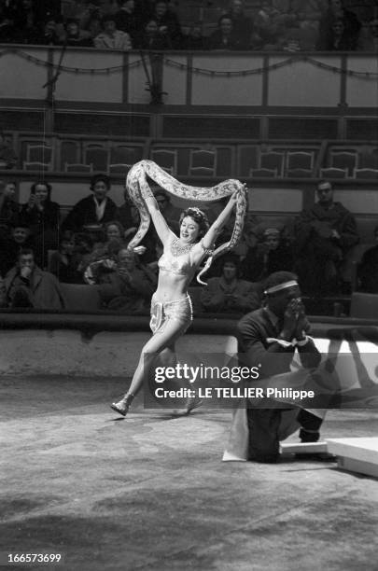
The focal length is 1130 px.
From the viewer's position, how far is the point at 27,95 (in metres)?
17.8

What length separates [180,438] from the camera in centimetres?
931

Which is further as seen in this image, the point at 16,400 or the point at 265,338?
the point at 16,400

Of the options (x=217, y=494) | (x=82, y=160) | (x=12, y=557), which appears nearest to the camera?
(x=12, y=557)

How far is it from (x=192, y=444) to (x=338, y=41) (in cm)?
1039

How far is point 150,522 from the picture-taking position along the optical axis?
6.29 metres

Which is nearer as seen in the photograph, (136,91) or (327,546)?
(327,546)

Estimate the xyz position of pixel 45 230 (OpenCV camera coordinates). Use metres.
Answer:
(-1.85, -0.70, 14.62)

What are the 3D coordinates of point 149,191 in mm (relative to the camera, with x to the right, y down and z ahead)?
(-393, -941, 11383)

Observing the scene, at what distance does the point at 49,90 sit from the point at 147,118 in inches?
64.9

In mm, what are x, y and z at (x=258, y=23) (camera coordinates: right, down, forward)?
(1104, -4185, 18141)

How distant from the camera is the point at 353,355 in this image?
1234 cm

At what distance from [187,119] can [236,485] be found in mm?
11093

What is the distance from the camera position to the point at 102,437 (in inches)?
364

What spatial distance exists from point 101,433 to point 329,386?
77.3 inches

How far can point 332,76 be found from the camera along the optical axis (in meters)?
17.6

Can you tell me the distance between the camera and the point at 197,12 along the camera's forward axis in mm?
19453

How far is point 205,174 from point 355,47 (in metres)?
3.29

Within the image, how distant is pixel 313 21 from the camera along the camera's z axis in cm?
1859

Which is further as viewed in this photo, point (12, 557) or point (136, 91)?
point (136, 91)

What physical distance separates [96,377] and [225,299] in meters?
1.76

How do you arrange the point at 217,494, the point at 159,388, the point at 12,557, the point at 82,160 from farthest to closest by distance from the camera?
the point at 82,160
the point at 159,388
the point at 217,494
the point at 12,557

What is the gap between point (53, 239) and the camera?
14570mm
